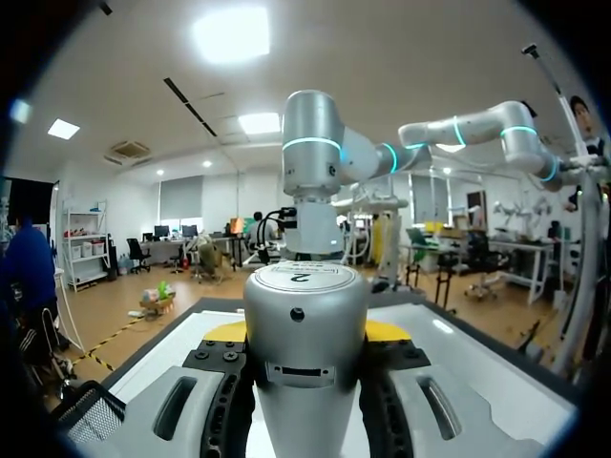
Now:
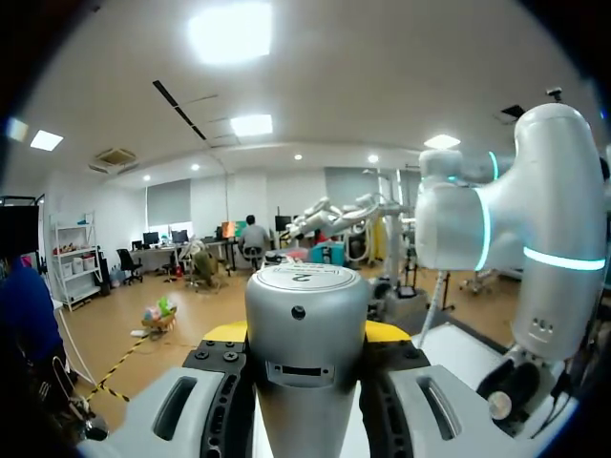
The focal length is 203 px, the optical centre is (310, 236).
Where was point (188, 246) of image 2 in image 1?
[195, 239]
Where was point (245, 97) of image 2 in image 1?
[251, 95]
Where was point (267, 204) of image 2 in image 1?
[277, 203]
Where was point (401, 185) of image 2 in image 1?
[411, 188]
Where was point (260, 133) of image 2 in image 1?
[268, 131]
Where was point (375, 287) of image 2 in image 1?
[374, 286]
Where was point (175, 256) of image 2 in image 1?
[183, 248]
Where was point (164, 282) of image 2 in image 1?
[170, 273]
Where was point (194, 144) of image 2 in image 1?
[205, 141]
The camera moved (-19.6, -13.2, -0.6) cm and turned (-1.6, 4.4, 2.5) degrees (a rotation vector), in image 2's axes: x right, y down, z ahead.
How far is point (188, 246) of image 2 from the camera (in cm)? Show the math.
Match in image 1: (195, 239)
Lens distortion: too large to triangulate
Depth ≈ 350.6 cm
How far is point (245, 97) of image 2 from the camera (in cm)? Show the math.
Match in image 1: (251, 95)
Lens distortion: too large to triangulate
Depth ≈ 191.4 cm
